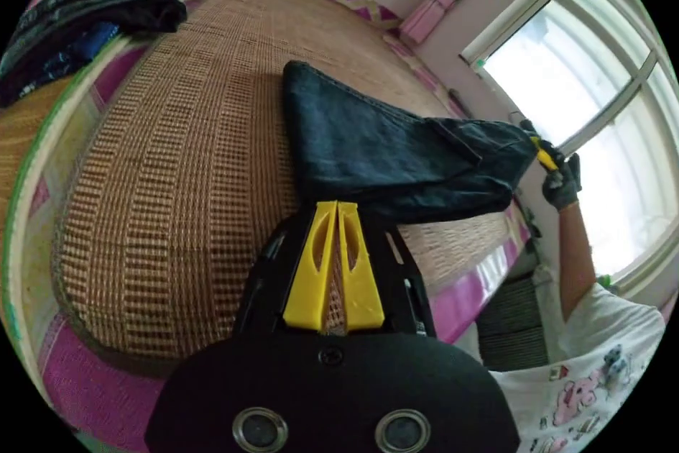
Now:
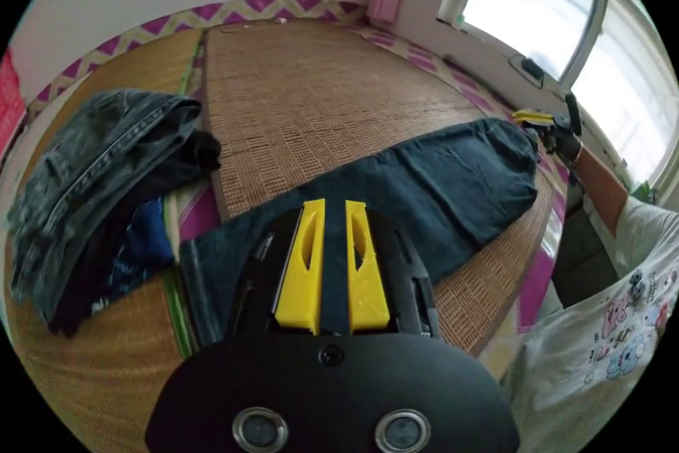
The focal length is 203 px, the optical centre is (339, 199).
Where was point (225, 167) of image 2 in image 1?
[176, 34]
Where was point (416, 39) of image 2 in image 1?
[432, 66]
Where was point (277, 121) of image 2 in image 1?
[246, 29]
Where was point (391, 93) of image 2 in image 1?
[372, 68]
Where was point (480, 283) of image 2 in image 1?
hidden
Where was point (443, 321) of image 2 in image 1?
hidden
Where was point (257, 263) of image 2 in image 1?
on the gripper
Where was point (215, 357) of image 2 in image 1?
on the gripper
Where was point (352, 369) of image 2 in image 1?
on the gripper
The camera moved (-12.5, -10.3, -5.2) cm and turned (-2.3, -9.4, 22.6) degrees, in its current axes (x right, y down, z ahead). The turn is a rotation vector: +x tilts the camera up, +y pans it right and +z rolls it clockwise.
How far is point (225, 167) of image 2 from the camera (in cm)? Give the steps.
Same point in image 1: (176, 34)
Lens distortion: too large to triangulate
Depth by eye ≈ 27.1 cm
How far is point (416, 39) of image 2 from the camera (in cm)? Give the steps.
Same point in image 1: (432, 66)
Lens distortion: too large to triangulate
Depth by eye ≈ 117.3 cm
